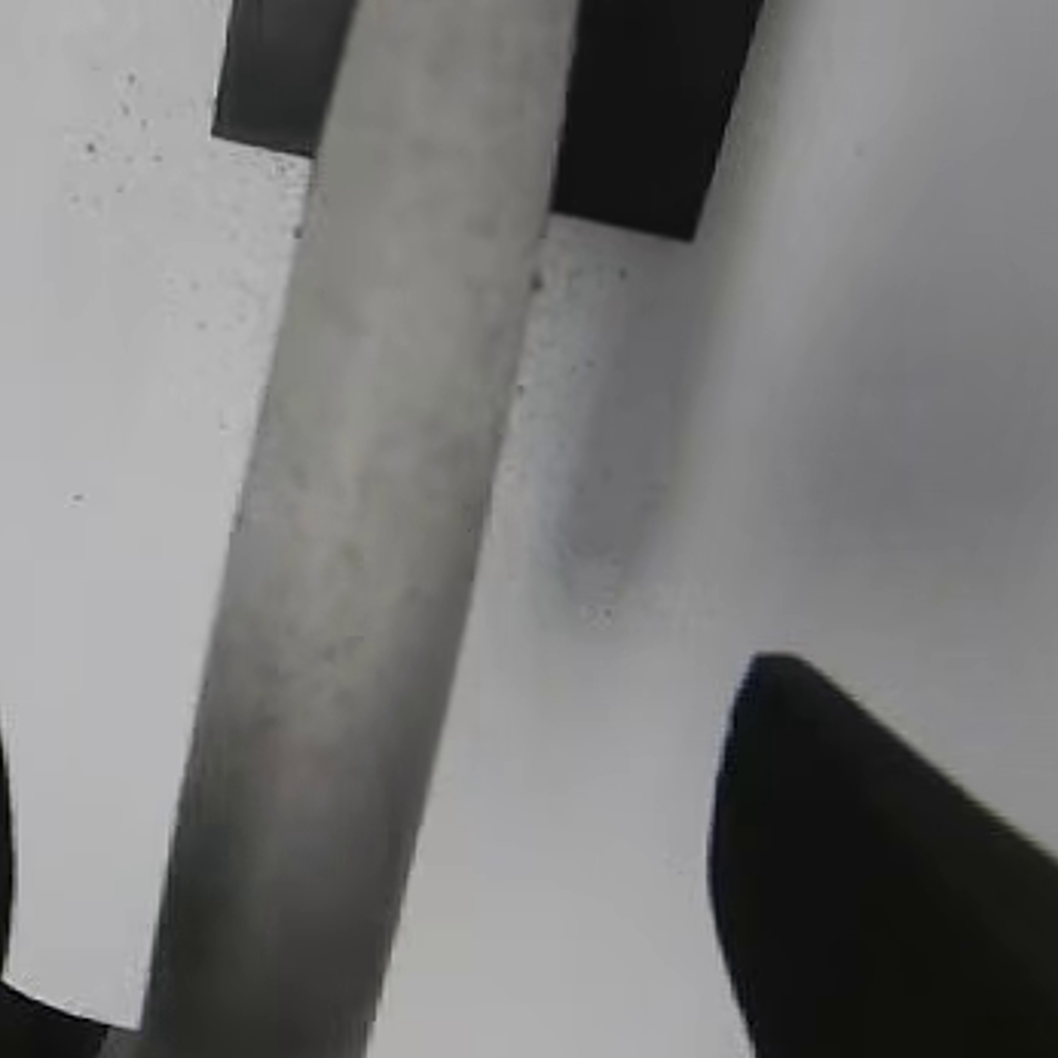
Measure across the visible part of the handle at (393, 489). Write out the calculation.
Real span: about 1.7 cm
Edges: (253, 460), (486, 509)
Span in pixels = sqrt((486 - 253)^2 + (509 - 460)^2) = 238 px
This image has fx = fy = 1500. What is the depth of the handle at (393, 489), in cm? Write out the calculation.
Depth = focal length * real span / span in pixels = 1500 * 1.7 / 238 = 10.7 cm
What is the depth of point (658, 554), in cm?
26.2
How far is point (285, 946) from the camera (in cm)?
11.2
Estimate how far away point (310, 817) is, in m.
0.11
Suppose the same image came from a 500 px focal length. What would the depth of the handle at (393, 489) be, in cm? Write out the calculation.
Depth = focal length * real span / span in pixels = 500 * 1.7 / 238 = 3.6 cm
